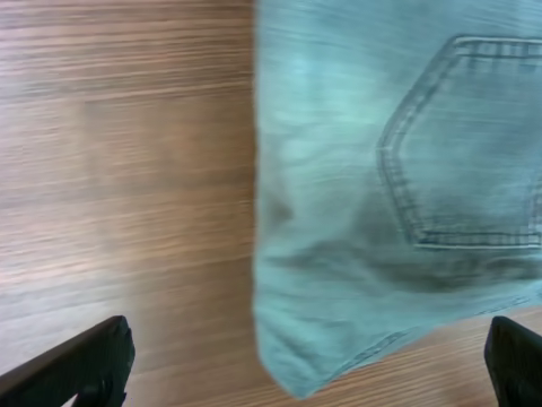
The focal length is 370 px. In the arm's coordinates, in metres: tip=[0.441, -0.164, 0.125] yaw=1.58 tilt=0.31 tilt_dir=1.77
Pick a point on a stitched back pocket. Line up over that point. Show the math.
Stitched back pocket: pixel (481, 126)
Going straight down, the gripper lands at: (240, 175)
Error right in the image: about 0.156 m
Error up in the image: about 0.024 m
Image right, in the arm's axes = (cos(yaw), sin(yaw)) = (cos(1.58), sin(1.58)) = (-0.009, 1.000)
Image up, in the arm's axes = (-sin(yaw), cos(yaw)) = (-1.000, -0.009)
Move = error right * image right + error up * image up = 0.156 * (-0.009, 1.000) + 0.024 * (-1.000, -0.009) = (-0.025, 0.156) m
Target = tip + move = (0.441, -0.164) + (-0.025, 0.156) = (0.416, -0.008) m
Length of the move = sqrt((-0.025)^2 + 0.156^2) = 0.158 m
Already lined up (within 0.02 m)? 0.158 >= 0.02, so no
